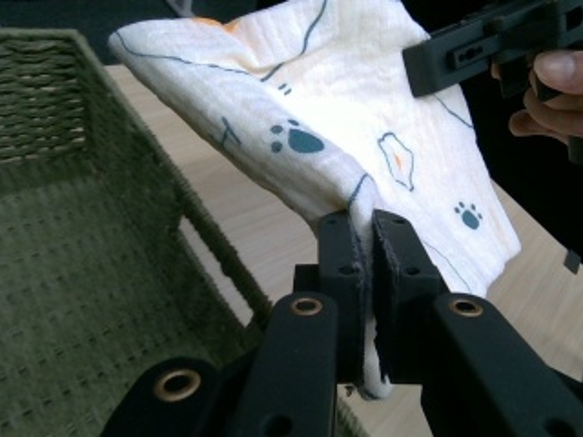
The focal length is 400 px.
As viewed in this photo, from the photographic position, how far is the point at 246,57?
0.465 ft

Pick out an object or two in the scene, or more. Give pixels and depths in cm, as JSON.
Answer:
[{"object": "basket", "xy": [20, 226], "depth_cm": 30.6}, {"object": "cloth", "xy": [341, 128], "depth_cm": 16.3}]

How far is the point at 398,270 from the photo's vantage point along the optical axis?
0.256ft

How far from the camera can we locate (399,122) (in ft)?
0.59

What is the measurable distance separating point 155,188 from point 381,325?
210 millimetres

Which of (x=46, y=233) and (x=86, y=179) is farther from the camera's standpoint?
(x=86, y=179)

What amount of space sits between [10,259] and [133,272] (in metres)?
0.08

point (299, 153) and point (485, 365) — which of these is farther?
point (299, 153)

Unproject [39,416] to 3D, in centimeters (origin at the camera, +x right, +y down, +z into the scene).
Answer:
(-14.7, 11.6, 24.3)

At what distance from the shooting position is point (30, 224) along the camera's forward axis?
1.013 feet

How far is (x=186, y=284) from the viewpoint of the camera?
0.28m

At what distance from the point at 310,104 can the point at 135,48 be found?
0.07 m

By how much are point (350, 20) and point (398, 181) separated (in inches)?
2.88

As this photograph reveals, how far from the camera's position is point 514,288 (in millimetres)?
460

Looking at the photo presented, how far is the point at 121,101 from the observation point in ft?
0.85

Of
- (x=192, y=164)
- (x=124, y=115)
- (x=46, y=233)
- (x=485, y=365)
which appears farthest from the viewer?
(x=192, y=164)

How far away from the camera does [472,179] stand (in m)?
0.19

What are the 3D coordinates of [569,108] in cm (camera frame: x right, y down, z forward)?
(15.8, -6.3, 21.1)
